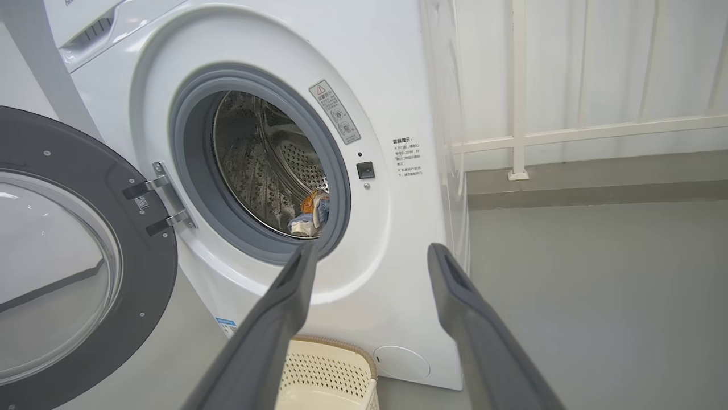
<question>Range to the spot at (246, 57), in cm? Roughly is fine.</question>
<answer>34 cm</answer>
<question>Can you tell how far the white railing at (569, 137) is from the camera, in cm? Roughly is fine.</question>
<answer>91 cm</answer>
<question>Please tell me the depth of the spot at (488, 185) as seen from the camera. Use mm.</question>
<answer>978 mm</answer>
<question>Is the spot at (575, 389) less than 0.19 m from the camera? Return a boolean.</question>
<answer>false</answer>
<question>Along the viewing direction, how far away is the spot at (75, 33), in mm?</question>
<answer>394 mm</answer>
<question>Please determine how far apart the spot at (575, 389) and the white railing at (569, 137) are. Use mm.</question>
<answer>771 mm</answer>
